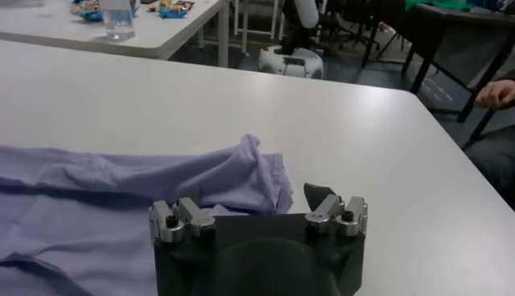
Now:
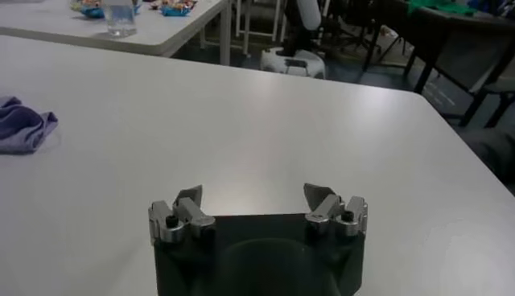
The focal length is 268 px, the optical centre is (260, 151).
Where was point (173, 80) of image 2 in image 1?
[171, 82]
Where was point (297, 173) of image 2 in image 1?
[289, 171]
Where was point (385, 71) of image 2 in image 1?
[383, 67]
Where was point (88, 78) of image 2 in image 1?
[89, 82]
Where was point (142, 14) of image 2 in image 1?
[140, 16]
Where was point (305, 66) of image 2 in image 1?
[303, 64]
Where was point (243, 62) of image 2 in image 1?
[241, 60]
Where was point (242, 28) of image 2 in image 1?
[240, 27]
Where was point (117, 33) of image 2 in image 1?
[116, 36]
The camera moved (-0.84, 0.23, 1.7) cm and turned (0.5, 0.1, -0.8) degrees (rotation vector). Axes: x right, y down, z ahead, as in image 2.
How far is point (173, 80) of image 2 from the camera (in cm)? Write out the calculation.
Match in image 1: (171, 82)
Lens distortion: small
With the camera's turn undone = (171, 82) rotated by (-0.5, -0.1, 0.8) degrees = (172, 83)
Shift in y = 83 - 80 = 3 px, too small to triangulate
Depth ≈ 49.0 cm
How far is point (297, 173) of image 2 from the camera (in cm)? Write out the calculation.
Match in image 1: (289, 171)
Lens distortion: small
With the camera's turn undone = (289, 171) rotated by (-0.5, -0.1, 0.8) degrees = (288, 174)
Shift in x = 288 - 297 = -9 px, too small to triangulate
Depth ≈ 32.3 cm
